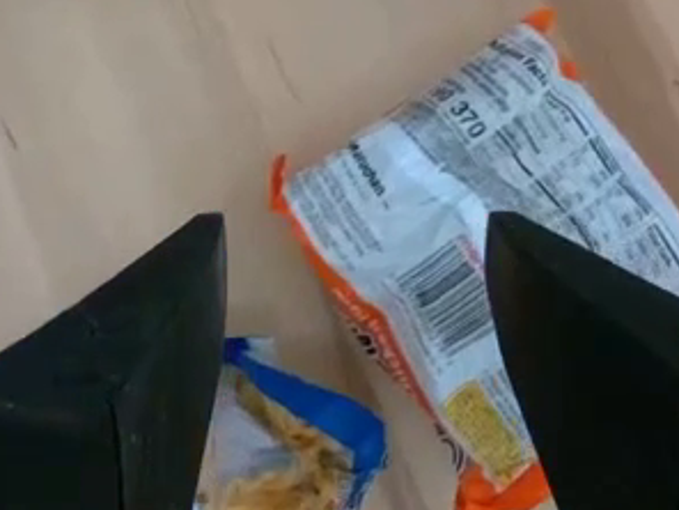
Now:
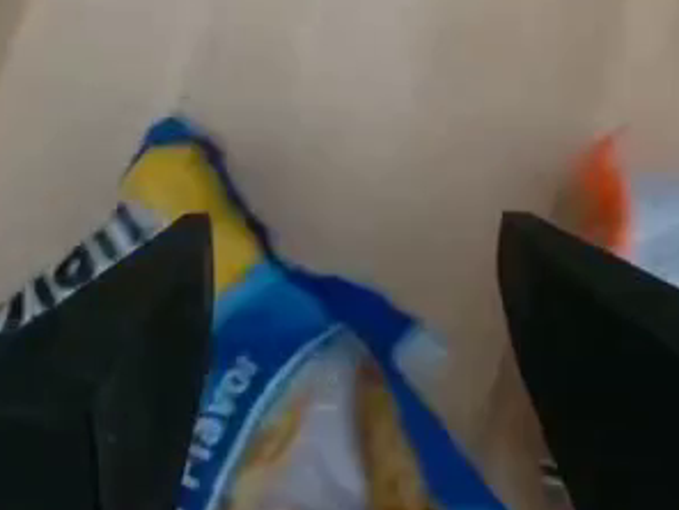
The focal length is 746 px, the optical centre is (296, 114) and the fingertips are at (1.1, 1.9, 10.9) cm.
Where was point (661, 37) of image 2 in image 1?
[271, 82]
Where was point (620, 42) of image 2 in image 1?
[251, 102]
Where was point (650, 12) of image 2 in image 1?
[255, 74]
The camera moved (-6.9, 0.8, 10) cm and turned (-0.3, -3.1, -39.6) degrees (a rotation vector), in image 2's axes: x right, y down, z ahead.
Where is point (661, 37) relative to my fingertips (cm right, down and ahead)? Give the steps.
Match in image 1: (271, 82)
Lens distortion: small
With the camera's turn undone = (271, 82) rotated by (0.3, 3.1, 39.6) degrees = (336, 83)
Shift in x = 336 − 661 = -325 px
Pixels from centre = 336 − 296 = 40 px
Depth = (focal length × move right − pixels from centre × move ahead) ÷ shift = (746 × (-6.9) − 40 × 10) ÷ (-325) = (-5147.4 − 400) ÷ (-325) = -5547.4 ÷ (-325) = 17.1 cm
Right of the camera = (x − centre x) × depth ÷ focal length = (661 − 296) × 17.1 ÷ 746 = 8.4 cm
Down from the camera = (y − centre y) × depth ÷ focal length = (37 − 114) × 17.1 ÷ 746 = -1.8 cm
From the fingertips = (right, down, depth) − fingertips = (8.4, -1.8, 17.1) − (1.1, 1.9, 10.9) = (7.3, -3.7, 6.2) cm
Between the fingers? no
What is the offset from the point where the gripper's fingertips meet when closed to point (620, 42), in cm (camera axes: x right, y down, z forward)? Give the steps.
Match in image 1: (251, 102)
Lens distortion: small
With the camera's turn undone = (251, 102) rotated by (0.3, 3.1, 39.6) degrees = (308, 86)
Shift in x = 308 − 620 = -312 px
Pixels from centre = 308 − 296 = 12 px
Depth = (focal length × move right − pixels from centre × move ahead) ÷ shift = (746 × (-6.9) − 12 × 10) ÷ (-312) = (-5147.4 − 120) ÷ (-312) = -5267.4 ÷ (-312) = 16.9 cm
Right of the camera = (x − centre x) × depth ÷ focal length = (620 − 296) × 16.9 ÷ 746 = 7.3 cm
Down from the camera = (y − centre y) × depth ÷ focal length = (42 − 114) × 16.9 ÷ 746 = -1.6 cm
From the fingertips = (right, down, depth) − fingertips = (7.3, -1.6, 16.9) − (1.1, 1.9, 10.9) = (6.2, -3.5, 6.0) cm
Between the fingers? no
